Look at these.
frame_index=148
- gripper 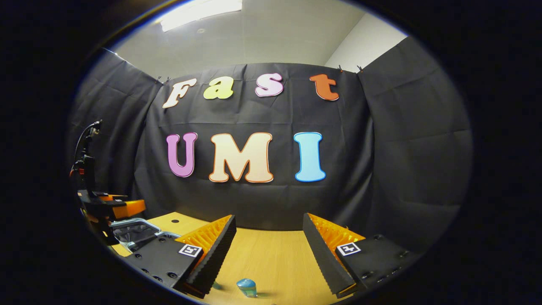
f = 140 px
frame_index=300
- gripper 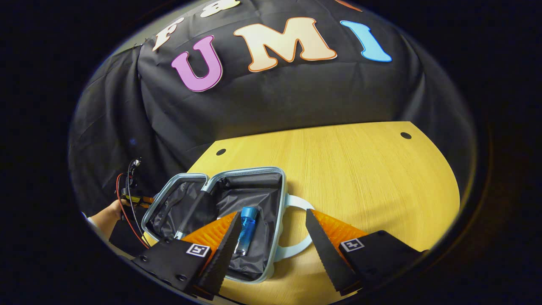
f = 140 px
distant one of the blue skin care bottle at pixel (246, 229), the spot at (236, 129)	spot at (236, 129)
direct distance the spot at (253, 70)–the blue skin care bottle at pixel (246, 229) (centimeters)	59.1
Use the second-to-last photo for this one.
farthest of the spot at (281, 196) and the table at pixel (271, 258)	spot at (281, 196)
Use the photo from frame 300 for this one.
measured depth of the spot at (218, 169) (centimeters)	50.8
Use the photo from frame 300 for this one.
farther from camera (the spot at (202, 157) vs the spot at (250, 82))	spot at (202, 157)
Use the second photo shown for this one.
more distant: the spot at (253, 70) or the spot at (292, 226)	spot at (253, 70)
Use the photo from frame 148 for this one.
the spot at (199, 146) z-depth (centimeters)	74.4
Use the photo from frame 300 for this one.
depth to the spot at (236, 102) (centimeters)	55.3
